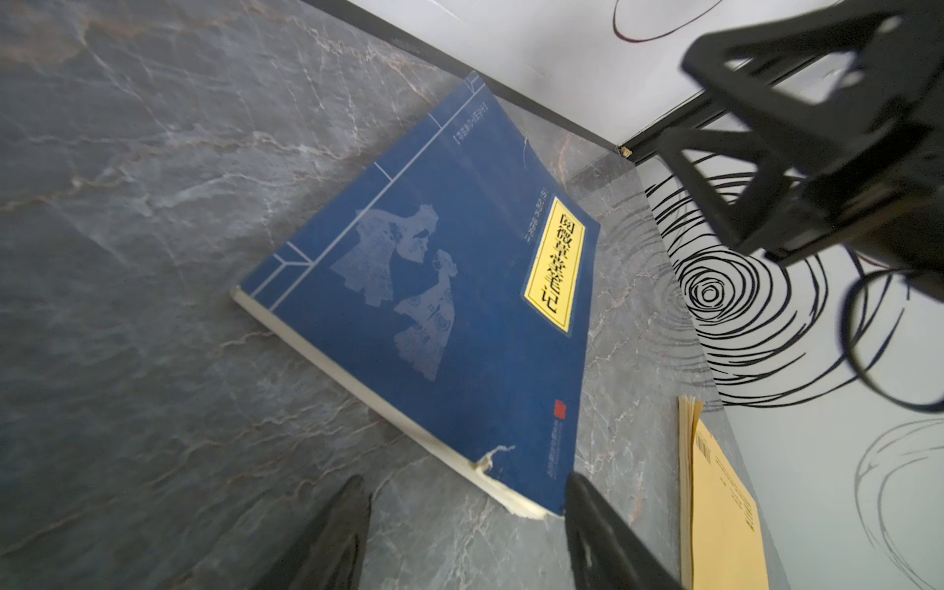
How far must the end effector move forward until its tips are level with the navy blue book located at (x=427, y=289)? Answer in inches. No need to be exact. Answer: Around 2 in
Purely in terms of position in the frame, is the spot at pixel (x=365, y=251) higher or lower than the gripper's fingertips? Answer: Higher
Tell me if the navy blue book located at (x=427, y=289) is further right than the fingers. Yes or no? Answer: No
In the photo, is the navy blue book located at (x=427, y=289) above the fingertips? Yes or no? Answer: Yes
